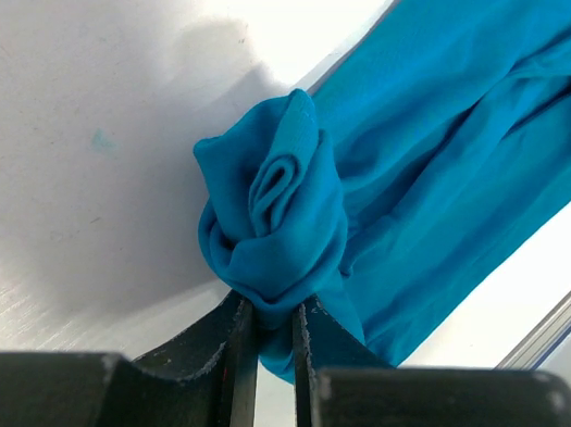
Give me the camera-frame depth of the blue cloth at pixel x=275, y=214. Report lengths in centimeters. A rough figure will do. 12 cm
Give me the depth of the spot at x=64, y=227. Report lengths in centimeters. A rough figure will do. 12 cm
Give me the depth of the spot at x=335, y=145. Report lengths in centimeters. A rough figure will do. 15 cm
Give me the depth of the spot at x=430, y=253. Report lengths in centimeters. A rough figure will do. 21 cm
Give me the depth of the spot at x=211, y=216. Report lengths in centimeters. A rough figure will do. 13 cm
